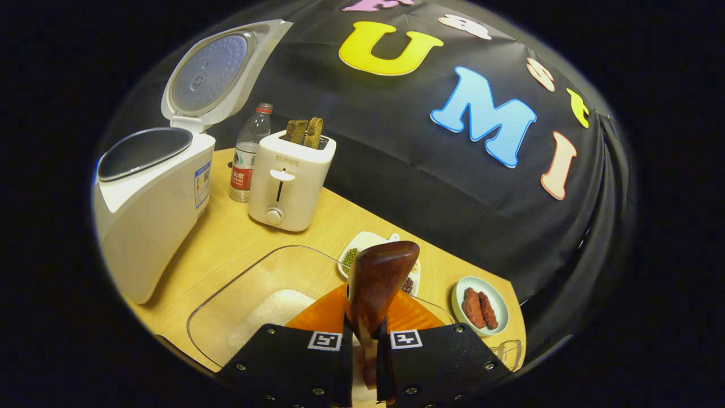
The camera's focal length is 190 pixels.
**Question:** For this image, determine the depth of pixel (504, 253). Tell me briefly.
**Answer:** The camera is 54 cm from pixel (504, 253).

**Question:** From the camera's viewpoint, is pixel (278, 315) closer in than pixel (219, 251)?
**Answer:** Yes.

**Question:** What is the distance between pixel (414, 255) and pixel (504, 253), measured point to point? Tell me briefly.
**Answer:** Roughly 73 cm in a straight line.

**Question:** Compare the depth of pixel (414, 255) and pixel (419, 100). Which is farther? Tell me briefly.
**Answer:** I'd go with pixel (419, 100).

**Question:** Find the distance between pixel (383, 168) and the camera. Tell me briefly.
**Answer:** The depth is 55 cm.

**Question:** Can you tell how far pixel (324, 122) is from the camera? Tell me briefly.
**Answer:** 51 cm.

